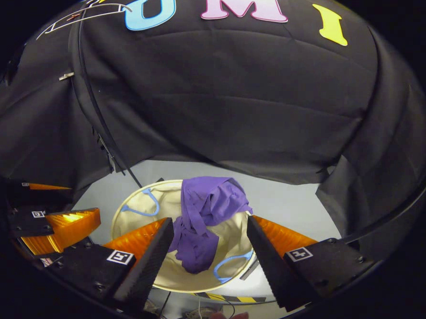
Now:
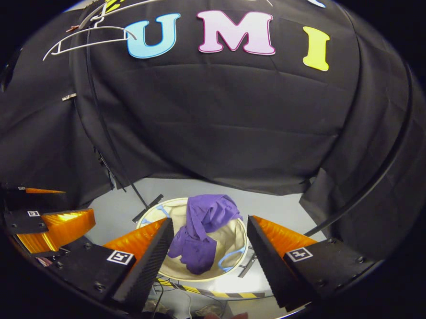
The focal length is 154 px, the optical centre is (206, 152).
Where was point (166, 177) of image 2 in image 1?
[169, 159]
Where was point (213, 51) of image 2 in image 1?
[217, 17]
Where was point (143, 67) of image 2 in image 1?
[140, 39]
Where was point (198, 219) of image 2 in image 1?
[196, 208]
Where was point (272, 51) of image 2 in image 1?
[284, 19]
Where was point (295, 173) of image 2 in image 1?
[312, 160]
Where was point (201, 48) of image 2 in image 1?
[203, 15]
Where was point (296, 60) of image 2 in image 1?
[312, 31]
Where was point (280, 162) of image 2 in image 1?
[297, 145]
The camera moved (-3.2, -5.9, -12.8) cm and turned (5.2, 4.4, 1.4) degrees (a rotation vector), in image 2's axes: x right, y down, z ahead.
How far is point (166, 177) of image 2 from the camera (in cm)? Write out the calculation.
Match in image 1: (169, 159)
Lens distortion: too large to triangulate
Estimated depth ≈ 120.1 cm
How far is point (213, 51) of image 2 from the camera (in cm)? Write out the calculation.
Match in image 1: (217, 17)
Lens distortion: too large to triangulate
Estimated depth ≈ 55.9 cm
